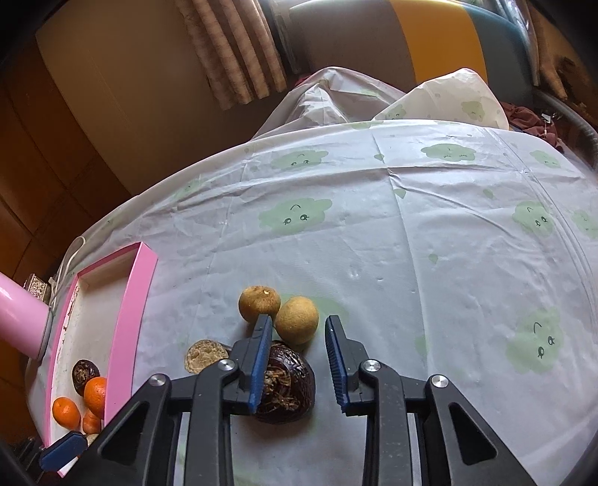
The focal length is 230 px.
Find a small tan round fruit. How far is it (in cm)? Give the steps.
Position in the image: (298, 317)
Opposite edges: (280, 336), (314, 305)
Span in pixels = √((314 - 280)² + (336 - 305)²) = 46 px
Physical span ≈ 2.6 cm
Distance = focal length · physical span / span in pixels = 230 · 2.6 / 46 = 13.0 cm
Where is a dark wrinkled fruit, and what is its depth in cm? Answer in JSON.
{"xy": [289, 380], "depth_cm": 10.2}
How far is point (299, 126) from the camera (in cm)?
39.0
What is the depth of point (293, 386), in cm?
10.1
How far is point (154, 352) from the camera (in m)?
0.16
